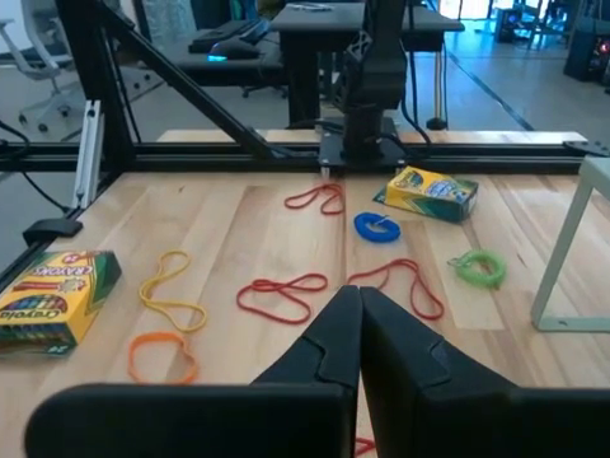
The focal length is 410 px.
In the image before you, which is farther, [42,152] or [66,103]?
[66,103]

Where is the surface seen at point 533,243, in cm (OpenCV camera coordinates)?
(25.5, 1.6, 44.3)

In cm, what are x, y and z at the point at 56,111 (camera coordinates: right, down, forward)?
(-206.2, -98.0, 351.2)

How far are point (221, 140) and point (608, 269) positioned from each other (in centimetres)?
58.0

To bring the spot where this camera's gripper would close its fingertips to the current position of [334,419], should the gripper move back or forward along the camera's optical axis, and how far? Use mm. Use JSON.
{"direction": "back", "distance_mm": 74}

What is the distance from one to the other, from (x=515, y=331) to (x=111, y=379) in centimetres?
32.8

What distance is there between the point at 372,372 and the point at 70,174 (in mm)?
691

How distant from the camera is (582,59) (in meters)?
3.859

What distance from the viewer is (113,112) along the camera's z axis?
1.949 ft

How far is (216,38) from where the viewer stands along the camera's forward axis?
107.2cm

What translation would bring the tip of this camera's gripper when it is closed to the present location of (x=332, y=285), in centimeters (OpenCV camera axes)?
(1.1, 3.6, 29.1)

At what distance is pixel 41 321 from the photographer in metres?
0.338

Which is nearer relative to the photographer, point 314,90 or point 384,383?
point 384,383

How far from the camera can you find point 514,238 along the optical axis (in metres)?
0.453

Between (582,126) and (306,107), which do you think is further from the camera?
(582,126)

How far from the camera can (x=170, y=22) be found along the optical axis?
3882mm

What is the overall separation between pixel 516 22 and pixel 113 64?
5.377 metres

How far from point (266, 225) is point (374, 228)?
12.8cm

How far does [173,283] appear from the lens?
411 mm

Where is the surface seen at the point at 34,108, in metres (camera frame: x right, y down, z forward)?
(-2.239, -0.999, 3.512)

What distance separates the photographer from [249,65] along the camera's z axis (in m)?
1.002

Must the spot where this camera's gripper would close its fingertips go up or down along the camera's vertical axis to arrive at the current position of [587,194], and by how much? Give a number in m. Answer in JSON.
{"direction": "up", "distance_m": 0.043}

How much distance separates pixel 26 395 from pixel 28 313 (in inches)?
2.65

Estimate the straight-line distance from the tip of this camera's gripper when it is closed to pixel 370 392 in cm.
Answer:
2.6

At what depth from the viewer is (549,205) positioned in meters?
0.513

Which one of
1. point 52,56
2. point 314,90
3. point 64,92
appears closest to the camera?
point 314,90

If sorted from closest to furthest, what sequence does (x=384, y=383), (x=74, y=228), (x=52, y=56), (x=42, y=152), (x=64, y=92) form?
(x=384, y=383), (x=74, y=228), (x=42, y=152), (x=52, y=56), (x=64, y=92)
